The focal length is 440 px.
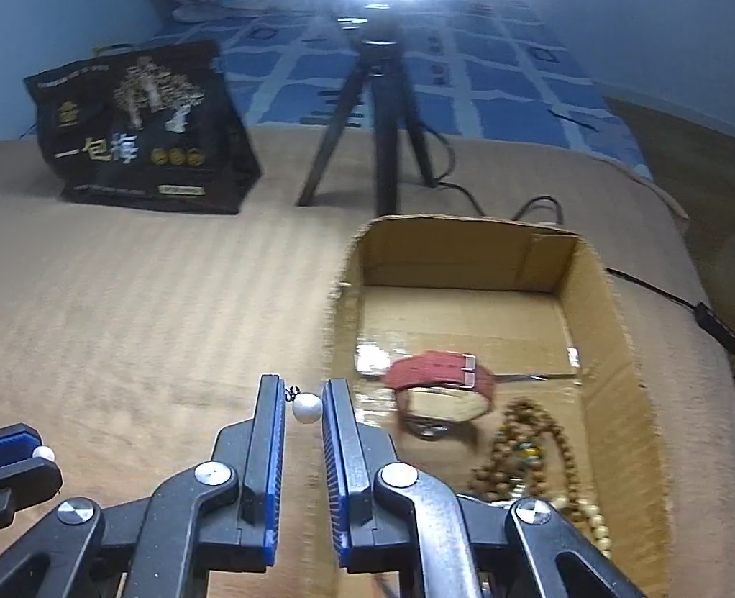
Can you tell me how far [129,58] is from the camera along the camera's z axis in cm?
30.0

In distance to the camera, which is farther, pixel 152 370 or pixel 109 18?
pixel 109 18

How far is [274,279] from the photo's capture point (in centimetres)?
34.3

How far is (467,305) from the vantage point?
322 millimetres

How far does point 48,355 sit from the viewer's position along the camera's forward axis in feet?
0.930

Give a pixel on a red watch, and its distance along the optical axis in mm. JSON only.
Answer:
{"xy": [436, 374], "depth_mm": 224}

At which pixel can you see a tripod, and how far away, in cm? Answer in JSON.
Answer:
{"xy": [379, 119], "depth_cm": 29.4}

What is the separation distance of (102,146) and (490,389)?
0.412 meters

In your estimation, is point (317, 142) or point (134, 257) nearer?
point (134, 257)

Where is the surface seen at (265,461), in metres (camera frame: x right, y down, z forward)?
(-0.020, 0.034, 0.085)

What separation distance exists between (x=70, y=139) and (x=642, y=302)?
0.574 metres

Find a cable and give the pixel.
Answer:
(674, 299)

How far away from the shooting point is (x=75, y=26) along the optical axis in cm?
62.2

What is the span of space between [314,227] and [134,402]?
21.0 cm

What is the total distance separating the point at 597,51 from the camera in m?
1.291

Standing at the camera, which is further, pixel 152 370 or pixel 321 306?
pixel 321 306

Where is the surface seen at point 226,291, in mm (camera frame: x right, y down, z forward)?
(-110, -6, 334)

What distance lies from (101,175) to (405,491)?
17.65 inches

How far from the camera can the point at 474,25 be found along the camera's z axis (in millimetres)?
862

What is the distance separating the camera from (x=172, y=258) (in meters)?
0.354

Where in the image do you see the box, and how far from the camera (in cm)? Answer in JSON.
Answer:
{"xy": [465, 255], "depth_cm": 31.3}
